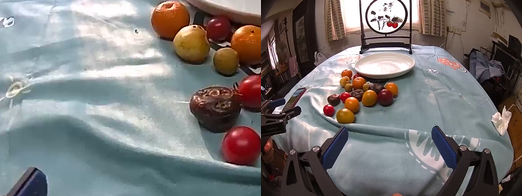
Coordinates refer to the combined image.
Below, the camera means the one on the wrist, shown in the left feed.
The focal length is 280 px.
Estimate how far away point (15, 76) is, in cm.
29.8
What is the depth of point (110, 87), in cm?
27.3
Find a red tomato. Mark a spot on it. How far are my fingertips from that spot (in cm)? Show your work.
Where the fingertips would meet: pixel (158, 162), depth ≈ 13.1 cm
Red tomato: pixel (241, 144), depth ≈ 19.1 cm
Ahead = object depth - fingertip depth = 19.1 - 13.1 = 6.0 cm
Right of the fingertips ≈ 5.9 cm
Down from the fingertips ≈ 0.5 cm
Total distance = √(ahead² + right² + down²) = √(6.0² + 5.9² + 0.5²) = 8.4 cm
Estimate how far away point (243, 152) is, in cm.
19.0
